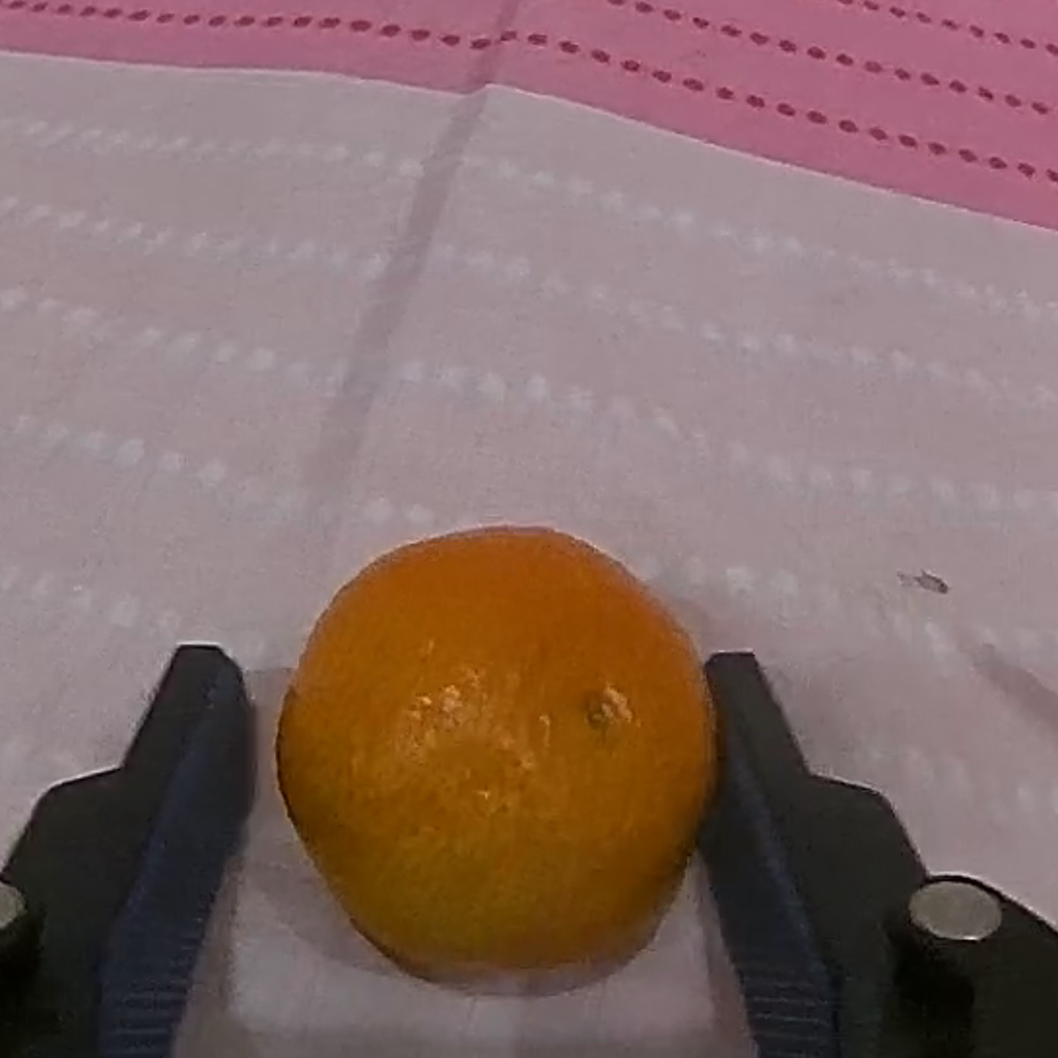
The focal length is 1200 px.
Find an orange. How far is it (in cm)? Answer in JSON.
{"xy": [492, 715], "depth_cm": 9.6}
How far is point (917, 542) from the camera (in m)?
0.138
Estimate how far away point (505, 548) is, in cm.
10.9
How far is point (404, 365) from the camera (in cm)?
15.4
